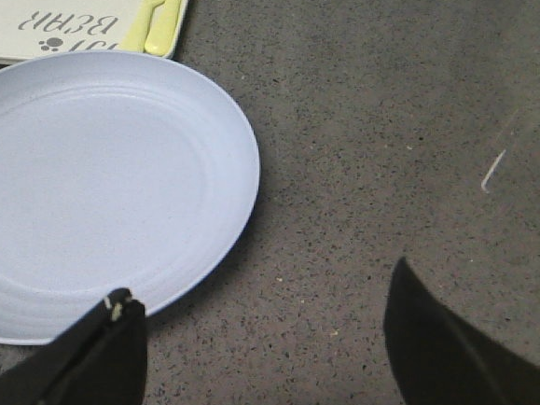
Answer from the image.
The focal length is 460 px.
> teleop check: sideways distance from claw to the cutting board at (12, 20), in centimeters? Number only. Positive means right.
-22.1
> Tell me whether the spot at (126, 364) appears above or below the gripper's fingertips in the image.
below
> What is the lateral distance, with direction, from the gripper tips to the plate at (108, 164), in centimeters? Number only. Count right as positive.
-10.5
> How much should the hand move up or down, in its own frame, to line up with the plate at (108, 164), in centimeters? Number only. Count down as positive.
2.4
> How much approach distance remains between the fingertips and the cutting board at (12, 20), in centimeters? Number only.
34.3
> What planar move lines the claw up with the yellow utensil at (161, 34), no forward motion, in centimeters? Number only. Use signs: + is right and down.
-8.5, -5.8
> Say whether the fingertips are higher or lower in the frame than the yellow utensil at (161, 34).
lower
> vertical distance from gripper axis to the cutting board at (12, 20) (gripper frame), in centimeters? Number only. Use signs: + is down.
-6.9
